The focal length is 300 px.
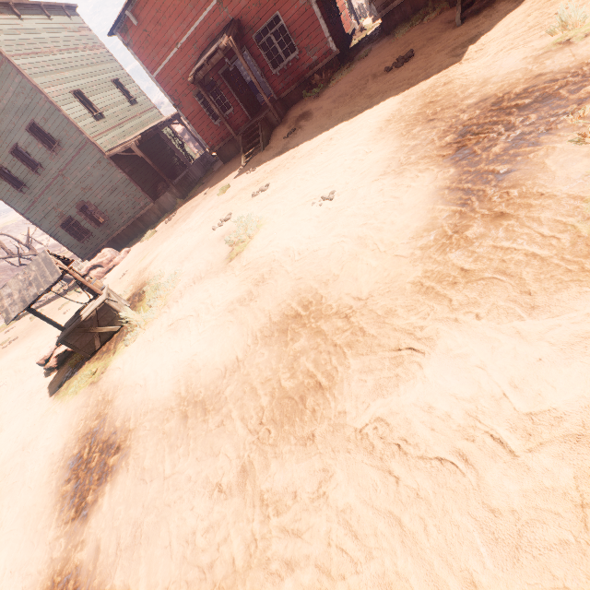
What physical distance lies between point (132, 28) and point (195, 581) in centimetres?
1880

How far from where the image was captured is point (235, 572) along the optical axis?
206cm

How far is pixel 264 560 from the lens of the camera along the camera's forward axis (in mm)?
2002

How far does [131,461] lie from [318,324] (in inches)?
114

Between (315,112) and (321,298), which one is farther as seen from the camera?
(315,112)

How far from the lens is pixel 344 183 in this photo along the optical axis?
521 cm

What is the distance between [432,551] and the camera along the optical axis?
1552 mm

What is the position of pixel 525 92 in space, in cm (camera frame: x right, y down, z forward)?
(295, -258, 377)

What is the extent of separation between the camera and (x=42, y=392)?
8.03 meters

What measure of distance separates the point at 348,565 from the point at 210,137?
59.3ft

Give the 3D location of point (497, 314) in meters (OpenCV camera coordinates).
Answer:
(1.44, 0.14, 2.11)

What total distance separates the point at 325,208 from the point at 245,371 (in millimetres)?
2953

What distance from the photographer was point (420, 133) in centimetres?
476

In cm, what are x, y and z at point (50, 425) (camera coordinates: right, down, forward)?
(-501, 267, 604)

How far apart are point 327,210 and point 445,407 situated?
11.8 ft

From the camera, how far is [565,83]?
3402mm

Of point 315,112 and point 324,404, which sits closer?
point 324,404

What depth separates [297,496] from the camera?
2.15m

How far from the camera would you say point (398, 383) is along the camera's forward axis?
88.7 inches

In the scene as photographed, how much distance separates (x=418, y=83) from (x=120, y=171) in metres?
15.8

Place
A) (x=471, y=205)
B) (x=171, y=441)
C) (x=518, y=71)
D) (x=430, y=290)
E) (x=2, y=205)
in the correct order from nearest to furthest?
1. (x=430, y=290)
2. (x=471, y=205)
3. (x=171, y=441)
4. (x=518, y=71)
5. (x=2, y=205)

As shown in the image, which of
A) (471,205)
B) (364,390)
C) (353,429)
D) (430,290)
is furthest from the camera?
(471,205)

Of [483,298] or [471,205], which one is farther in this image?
[471,205]
